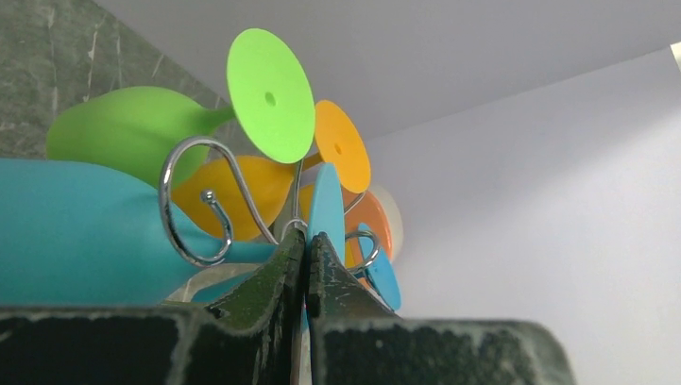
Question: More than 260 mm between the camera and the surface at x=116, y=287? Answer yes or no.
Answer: No

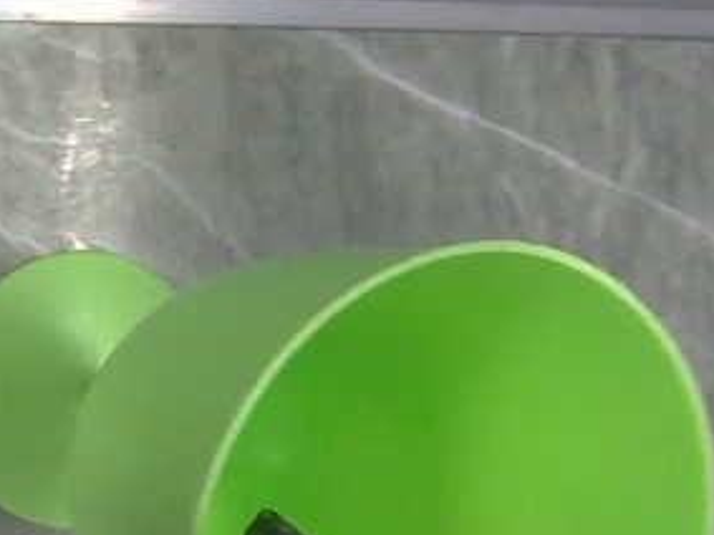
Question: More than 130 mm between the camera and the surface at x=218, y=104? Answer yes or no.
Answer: Yes

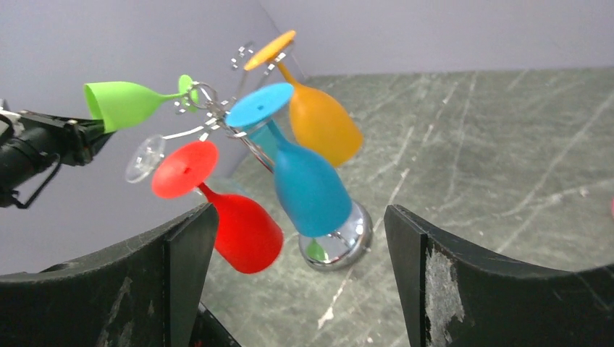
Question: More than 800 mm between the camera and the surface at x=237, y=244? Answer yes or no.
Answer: No

